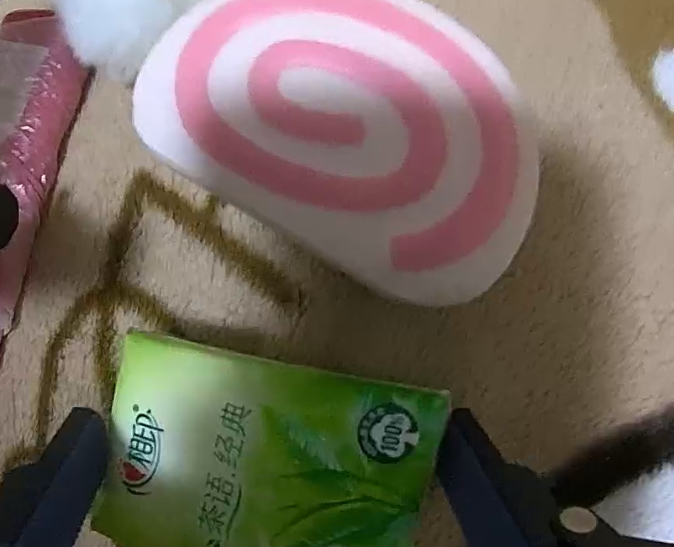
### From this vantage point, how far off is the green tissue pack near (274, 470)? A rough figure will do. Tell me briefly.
The estimated depth of the green tissue pack near (274, 470) from the camera is 0.10 metres.

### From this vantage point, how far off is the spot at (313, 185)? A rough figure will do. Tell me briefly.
The estimated depth of the spot at (313, 185) from the camera is 0.09 metres.

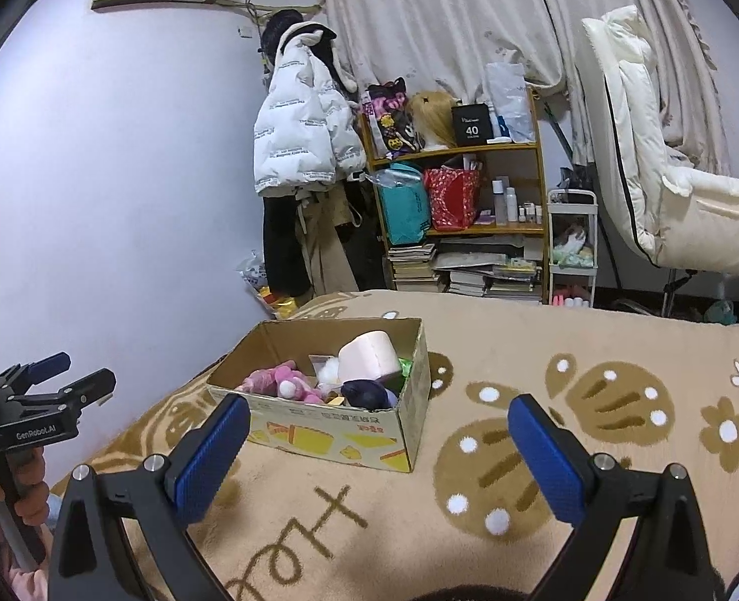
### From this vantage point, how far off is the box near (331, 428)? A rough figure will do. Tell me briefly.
The estimated depth of the box near (331, 428) from the camera is 0.29 metres.

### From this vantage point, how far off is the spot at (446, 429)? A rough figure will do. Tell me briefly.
The estimated depth of the spot at (446, 429) from the camera is 0.34 metres.

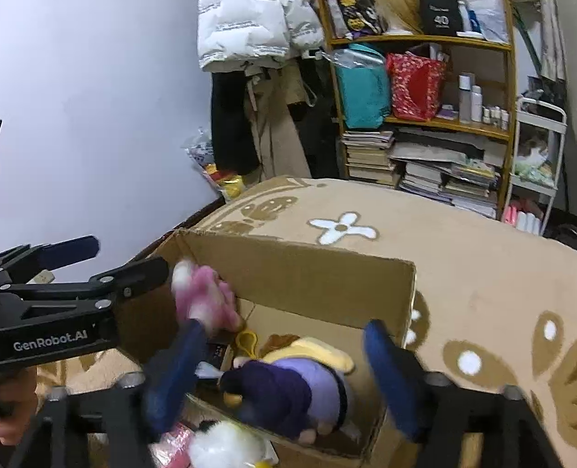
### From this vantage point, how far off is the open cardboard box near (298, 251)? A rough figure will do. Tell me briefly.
The estimated depth of the open cardboard box near (298, 251) from the camera is 0.24 metres.

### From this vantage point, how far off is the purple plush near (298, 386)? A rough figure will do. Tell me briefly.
The estimated depth of the purple plush near (298, 386) from the camera is 0.14 metres.

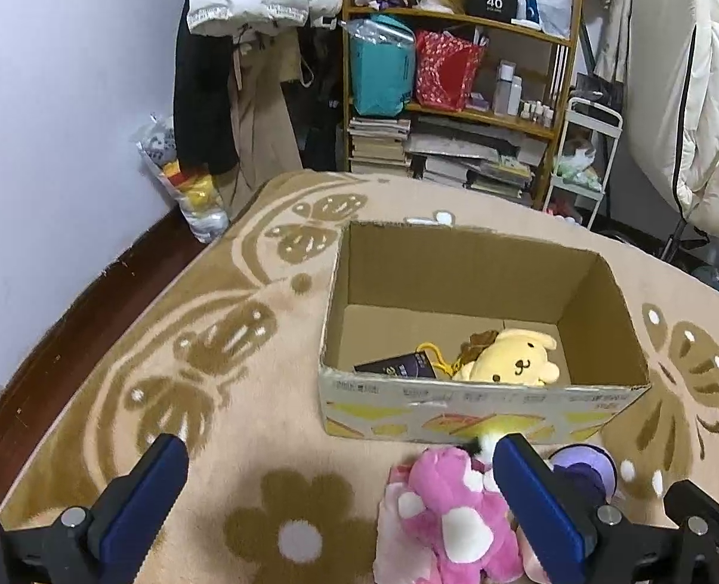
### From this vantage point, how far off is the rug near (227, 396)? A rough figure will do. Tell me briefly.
The estimated depth of the rug near (227, 396) from the camera is 0.31 metres.

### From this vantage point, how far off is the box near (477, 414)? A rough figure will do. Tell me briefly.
The estimated depth of the box near (477, 414) from the camera is 0.23 metres.

